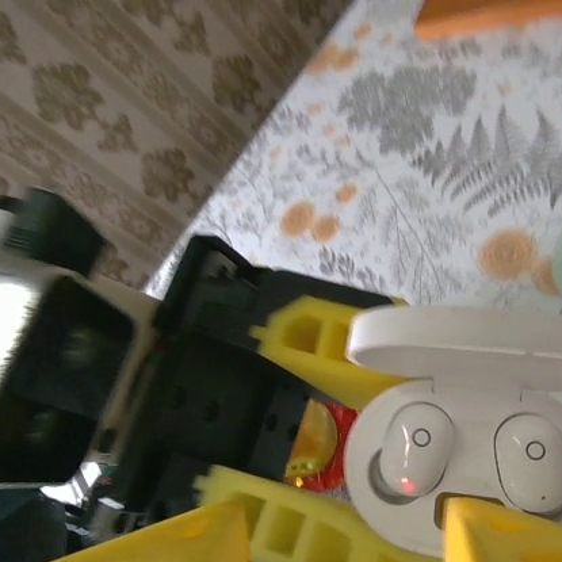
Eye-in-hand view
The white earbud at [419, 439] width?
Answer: 15 millimetres
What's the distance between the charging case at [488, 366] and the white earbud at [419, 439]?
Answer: 24 millimetres
